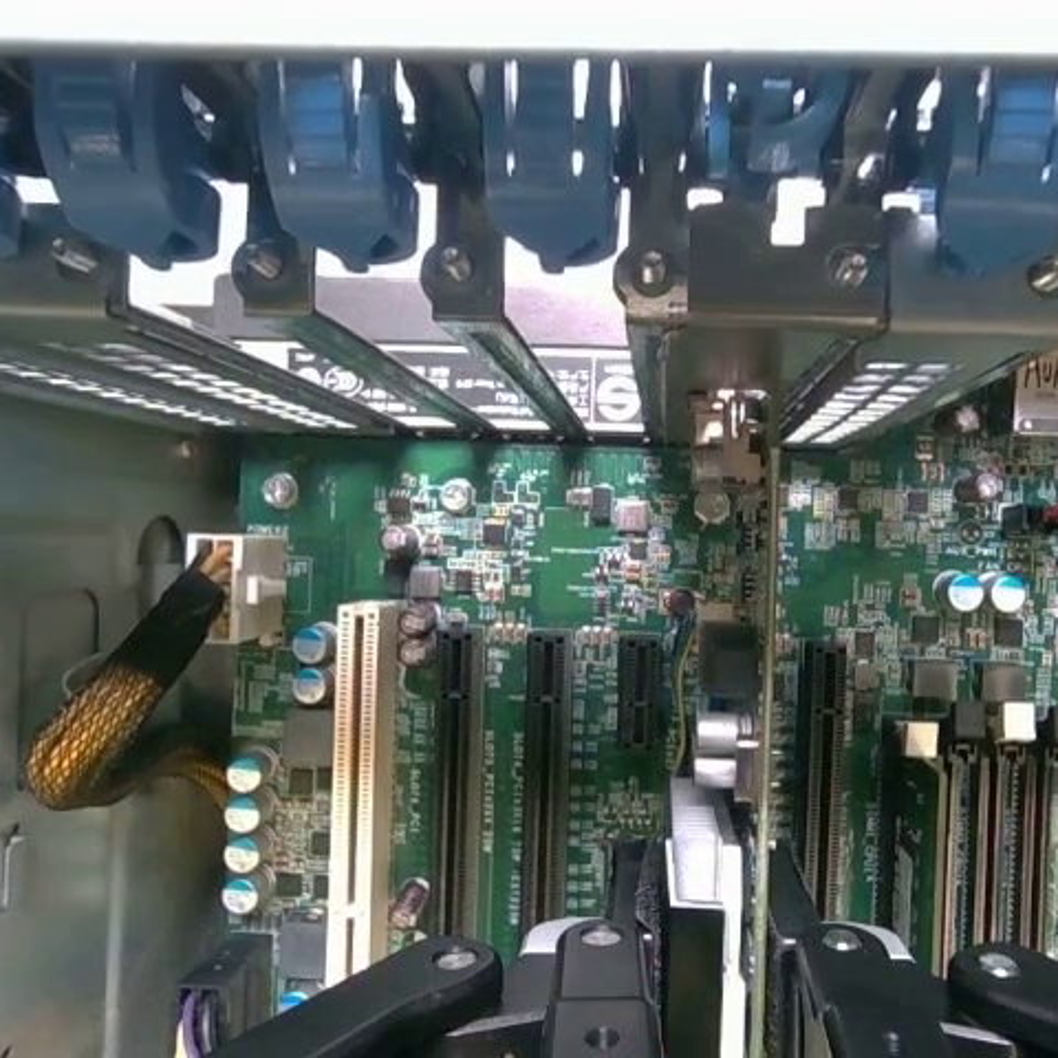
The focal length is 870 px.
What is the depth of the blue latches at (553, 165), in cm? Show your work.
Actual span ~ 1.1 cm
Edge pixels: (486, 170), (612, 161)
Apparent span = sqrt((612 - 486)**2 + (170 - 161)**2) = 126 px
Distance = focal length * actual span / apparent span = 870 * 1.1 / 126 = 7.6 cm
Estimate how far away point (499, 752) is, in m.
0.201
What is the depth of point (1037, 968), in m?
0.090
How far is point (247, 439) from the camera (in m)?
0.202
